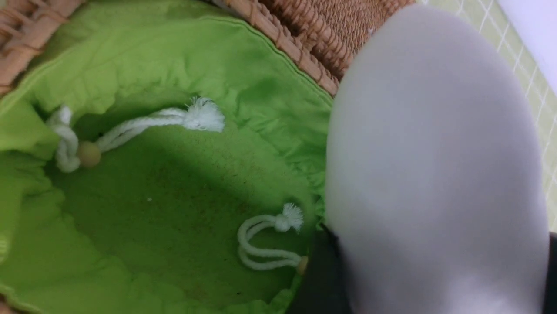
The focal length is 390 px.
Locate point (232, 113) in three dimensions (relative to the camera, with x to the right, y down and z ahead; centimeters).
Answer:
(-3.4, -3.4, 27.5)

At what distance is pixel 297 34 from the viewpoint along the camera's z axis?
0.207 metres

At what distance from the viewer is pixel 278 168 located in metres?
0.312

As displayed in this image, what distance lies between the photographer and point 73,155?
0.223 metres

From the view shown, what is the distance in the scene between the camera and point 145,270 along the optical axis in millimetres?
258

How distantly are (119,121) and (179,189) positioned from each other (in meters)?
0.060

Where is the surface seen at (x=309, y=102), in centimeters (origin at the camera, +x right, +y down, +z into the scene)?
(1.5, -3.2, 21.2)

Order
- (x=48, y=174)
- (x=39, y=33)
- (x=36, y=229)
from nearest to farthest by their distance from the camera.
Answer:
1. (x=39, y=33)
2. (x=36, y=229)
3. (x=48, y=174)

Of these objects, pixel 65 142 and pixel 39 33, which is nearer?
pixel 39 33

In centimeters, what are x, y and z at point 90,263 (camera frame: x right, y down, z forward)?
(-10.4, 5.5, 21.7)

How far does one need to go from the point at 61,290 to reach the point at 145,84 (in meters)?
0.123

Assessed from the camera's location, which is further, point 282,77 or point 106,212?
point 106,212

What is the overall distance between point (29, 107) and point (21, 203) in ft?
0.148

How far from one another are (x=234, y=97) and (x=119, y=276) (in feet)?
0.422

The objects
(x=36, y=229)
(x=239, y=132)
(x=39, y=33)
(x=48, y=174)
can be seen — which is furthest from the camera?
(x=239, y=132)

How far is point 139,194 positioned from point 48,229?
6.5 cm

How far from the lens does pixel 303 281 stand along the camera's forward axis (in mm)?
85

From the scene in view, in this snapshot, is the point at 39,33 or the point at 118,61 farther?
the point at 118,61

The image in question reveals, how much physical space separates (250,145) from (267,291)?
118 millimetres

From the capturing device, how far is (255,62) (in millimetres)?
200

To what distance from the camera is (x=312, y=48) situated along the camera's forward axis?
0.700ft

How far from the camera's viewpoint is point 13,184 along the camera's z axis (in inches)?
6.82

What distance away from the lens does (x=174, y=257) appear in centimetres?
27.1
